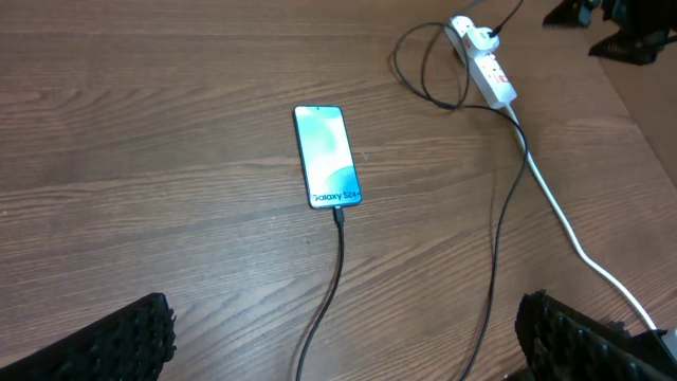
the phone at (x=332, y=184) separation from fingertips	383 mm
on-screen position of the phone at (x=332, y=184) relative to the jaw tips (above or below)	above
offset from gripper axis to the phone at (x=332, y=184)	left: 9 mm; down: 129 mm
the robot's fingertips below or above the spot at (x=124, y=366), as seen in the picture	above
